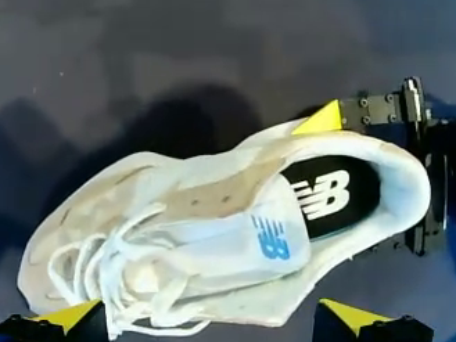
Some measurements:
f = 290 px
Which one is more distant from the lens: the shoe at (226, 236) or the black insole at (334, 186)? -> the black insole
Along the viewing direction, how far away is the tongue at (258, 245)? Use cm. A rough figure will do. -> approx. 14 cm
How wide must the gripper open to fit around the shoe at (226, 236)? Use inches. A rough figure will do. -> approx. 4 in
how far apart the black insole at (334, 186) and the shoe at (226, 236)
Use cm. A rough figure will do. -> approx. 10 cm
